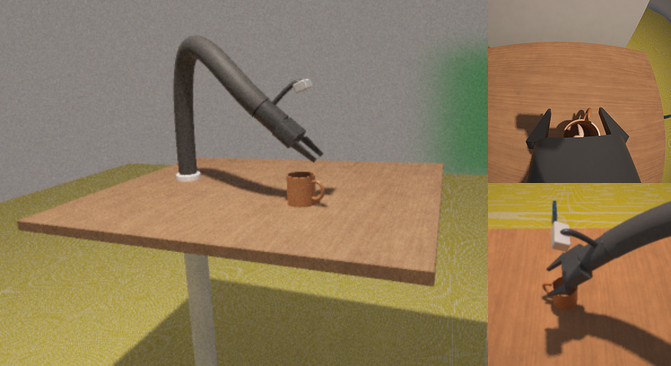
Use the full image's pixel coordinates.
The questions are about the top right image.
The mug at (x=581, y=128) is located 5 inches from the end effector's fingertips.
